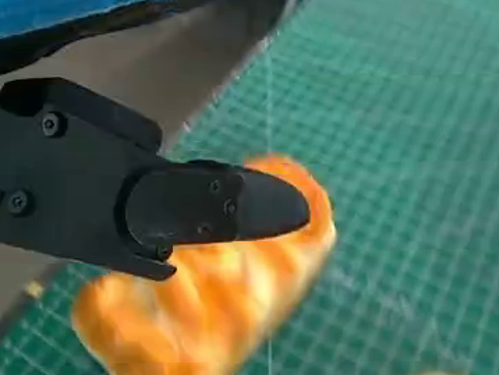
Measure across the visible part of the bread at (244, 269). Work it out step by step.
True span ≈ 11.3 cm
Endpoints: (108, 372), (329, 206)
Apparent span = √((329 − 108)² + (372 − 206)²) = 276 px
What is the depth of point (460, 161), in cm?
29.5
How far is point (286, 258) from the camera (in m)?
0.226
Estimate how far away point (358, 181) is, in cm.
28.5
